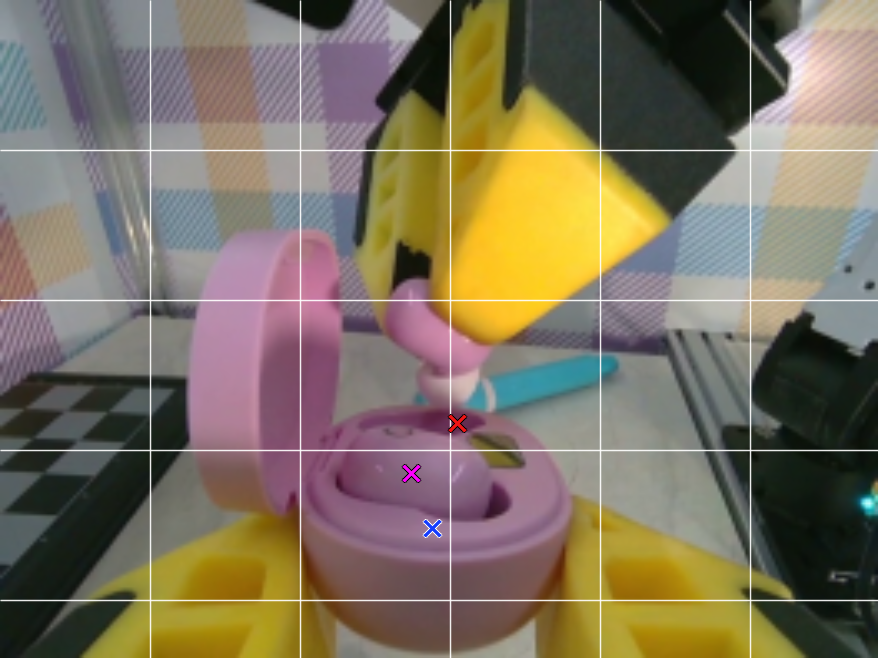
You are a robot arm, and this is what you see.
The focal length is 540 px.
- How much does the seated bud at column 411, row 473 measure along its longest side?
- 20 mm.
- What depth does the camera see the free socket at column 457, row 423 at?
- 103 mm.
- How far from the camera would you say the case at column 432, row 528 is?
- 62 mm.
